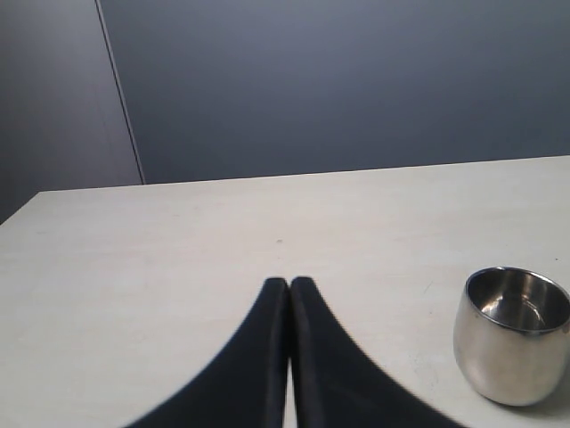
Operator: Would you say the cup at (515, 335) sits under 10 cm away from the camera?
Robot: No
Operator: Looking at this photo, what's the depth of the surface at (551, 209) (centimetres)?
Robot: 59.2 cm
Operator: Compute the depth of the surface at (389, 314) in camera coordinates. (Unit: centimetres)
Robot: 42.7 cm
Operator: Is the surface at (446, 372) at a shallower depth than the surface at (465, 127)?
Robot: Yes
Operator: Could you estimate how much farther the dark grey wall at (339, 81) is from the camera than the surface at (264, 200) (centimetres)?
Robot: 24.0 cm
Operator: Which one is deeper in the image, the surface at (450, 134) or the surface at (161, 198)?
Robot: The surface at (450, 134)
